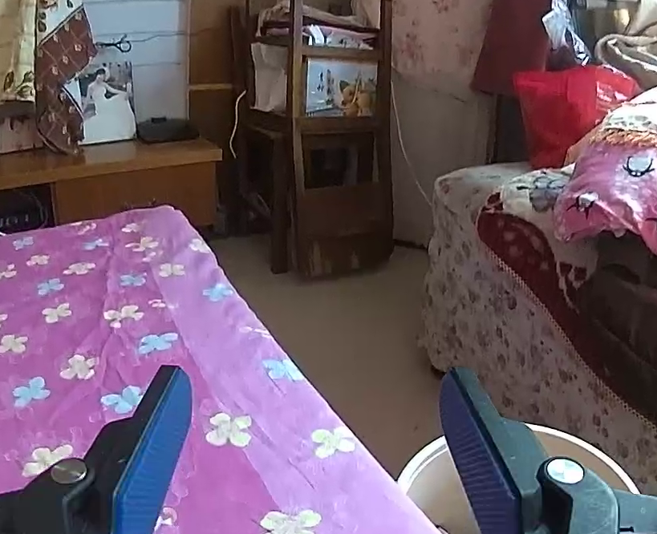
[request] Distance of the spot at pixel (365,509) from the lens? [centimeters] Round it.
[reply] 31 centimeters
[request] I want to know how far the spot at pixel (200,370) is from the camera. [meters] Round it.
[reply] 0.44 meters
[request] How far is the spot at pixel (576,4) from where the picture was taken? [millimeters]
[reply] 1247 millimeters
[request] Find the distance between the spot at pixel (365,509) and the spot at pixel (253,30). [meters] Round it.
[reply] 1.63 meters
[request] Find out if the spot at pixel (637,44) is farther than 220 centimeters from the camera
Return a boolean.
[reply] false
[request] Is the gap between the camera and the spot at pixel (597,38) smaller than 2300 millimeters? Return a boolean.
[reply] true
